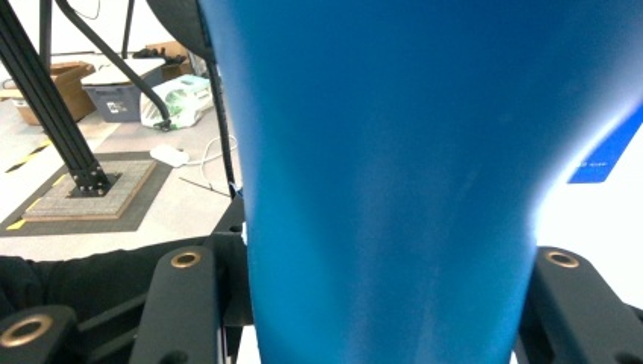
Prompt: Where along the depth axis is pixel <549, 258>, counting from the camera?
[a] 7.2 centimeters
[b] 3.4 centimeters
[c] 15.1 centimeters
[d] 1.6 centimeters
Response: a

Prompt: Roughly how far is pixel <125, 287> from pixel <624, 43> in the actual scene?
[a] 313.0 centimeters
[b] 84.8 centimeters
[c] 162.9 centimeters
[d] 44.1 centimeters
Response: d

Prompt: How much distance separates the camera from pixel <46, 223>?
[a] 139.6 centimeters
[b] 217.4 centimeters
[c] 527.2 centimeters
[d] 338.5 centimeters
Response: a

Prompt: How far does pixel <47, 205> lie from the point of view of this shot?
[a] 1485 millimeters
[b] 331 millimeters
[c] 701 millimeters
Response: a

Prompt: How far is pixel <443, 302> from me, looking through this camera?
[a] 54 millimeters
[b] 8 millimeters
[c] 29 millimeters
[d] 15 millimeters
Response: a

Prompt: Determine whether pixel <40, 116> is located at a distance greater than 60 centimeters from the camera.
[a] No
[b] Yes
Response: b

